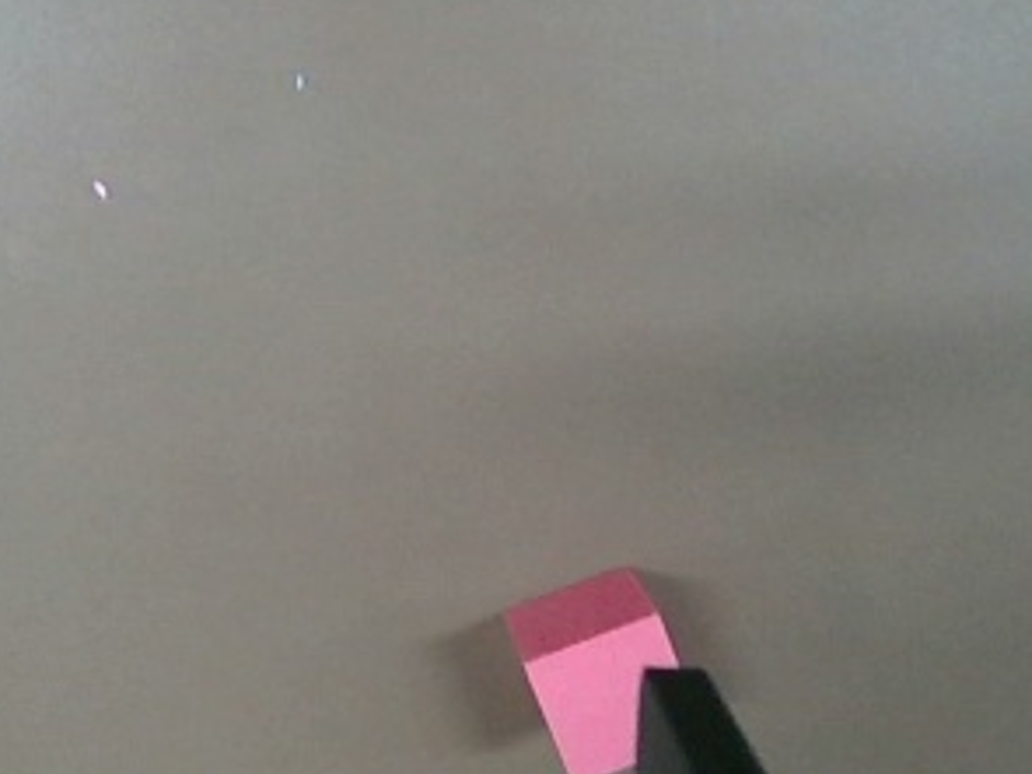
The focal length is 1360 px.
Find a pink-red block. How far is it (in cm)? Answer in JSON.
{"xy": [592, 670], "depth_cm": 56.5}
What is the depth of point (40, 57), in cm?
59.6
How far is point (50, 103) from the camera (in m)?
0.598
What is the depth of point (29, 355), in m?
0.610
